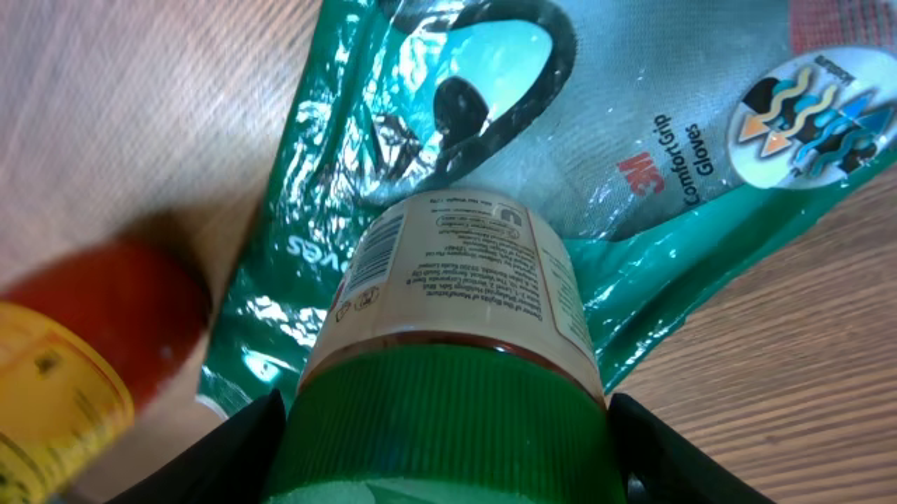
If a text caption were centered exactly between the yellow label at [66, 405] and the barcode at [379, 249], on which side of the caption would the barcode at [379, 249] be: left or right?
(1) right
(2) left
1
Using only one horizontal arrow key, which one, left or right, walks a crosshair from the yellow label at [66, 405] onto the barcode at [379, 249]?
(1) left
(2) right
2
